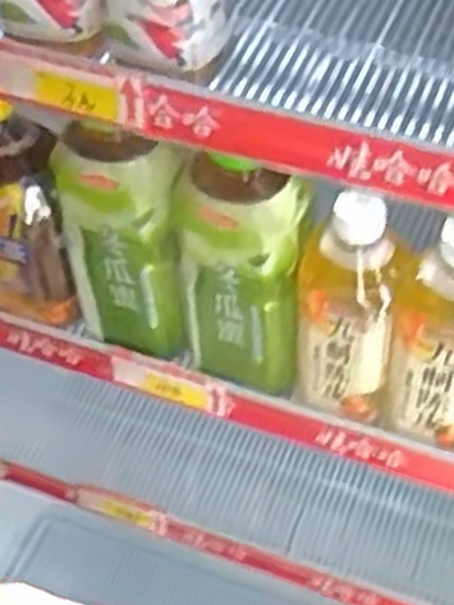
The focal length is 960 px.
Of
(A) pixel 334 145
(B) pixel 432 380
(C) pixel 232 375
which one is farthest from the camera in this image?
(C) pixel 232 375

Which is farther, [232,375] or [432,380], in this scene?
[232,375]

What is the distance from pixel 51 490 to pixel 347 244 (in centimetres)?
51.7

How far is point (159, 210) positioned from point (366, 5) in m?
0.195

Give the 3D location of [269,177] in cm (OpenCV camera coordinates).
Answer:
(2.6, -7.6, 58.6)

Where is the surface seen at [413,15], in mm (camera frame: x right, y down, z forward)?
(124, -190, 634)

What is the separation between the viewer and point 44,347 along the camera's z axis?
2.486 feet

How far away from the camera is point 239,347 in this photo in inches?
26.23

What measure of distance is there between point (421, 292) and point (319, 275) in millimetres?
63

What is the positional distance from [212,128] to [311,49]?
0.098m

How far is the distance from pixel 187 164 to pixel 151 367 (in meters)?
0.179

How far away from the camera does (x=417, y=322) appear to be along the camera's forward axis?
0.582 metres

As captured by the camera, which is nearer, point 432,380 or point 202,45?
point 202,45

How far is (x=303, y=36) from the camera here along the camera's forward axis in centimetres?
57.0

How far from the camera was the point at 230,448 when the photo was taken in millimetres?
995

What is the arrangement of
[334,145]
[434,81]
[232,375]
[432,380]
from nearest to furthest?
[334,145], [434,81], [432,380], [232,375]

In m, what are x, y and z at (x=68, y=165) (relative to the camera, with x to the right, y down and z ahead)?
(-0.100, -0.087, 0.617)

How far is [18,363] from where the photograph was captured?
43.36 inches

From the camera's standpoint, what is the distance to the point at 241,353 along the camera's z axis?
2.208 ft

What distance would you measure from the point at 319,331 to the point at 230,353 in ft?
0.286

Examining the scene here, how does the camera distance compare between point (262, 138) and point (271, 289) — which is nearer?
point (262, 138)

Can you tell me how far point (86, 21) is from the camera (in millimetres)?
536

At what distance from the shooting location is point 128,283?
67.3 centimetres
